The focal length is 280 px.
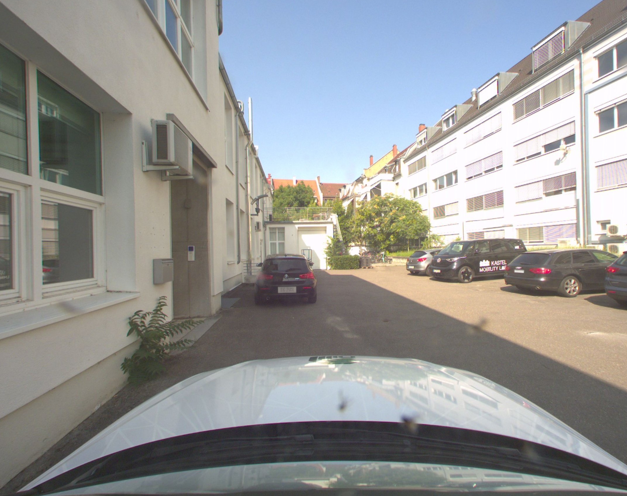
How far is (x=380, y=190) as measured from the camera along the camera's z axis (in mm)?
43044

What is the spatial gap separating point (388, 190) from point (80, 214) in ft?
126

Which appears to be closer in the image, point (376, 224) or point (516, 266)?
point (516, 266)

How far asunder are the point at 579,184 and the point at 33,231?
902 inches

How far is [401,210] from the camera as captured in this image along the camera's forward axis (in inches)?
1218

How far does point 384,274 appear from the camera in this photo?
16885mm

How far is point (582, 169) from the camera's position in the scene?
15855 millimetres

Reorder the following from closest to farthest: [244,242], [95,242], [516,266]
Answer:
[95,242], [516,266], [244,242]

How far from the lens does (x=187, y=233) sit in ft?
21.6

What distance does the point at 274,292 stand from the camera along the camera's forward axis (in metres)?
7.52

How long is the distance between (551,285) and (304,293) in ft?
23.8

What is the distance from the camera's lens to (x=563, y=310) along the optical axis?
627cm

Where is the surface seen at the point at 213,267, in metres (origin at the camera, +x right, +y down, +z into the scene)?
(-2.33, 0.45, 6.81)

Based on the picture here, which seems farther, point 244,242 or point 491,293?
point 244,242

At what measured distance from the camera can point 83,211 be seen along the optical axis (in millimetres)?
3504

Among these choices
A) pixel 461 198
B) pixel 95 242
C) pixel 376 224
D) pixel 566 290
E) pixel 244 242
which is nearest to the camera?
pixel 95 242

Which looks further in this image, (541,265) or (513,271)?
(513,271)

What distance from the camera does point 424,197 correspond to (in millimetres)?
32160

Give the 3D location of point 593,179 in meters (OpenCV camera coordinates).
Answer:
(15.94, -3.85, 15.31)

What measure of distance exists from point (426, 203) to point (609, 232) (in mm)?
18235

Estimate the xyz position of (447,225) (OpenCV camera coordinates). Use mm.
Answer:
(13722, -2239, 28317)

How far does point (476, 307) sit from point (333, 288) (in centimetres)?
529

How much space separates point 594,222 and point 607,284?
1276 centimetres
